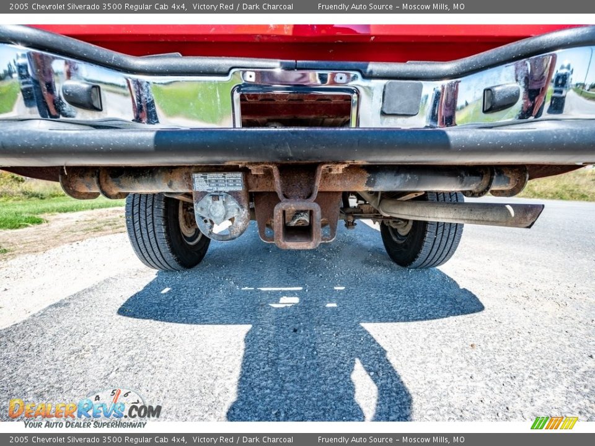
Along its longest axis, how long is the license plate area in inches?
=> I'd put the license plate area at 14.0 inches.
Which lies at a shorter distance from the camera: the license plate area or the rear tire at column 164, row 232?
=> The license plate area, I think.
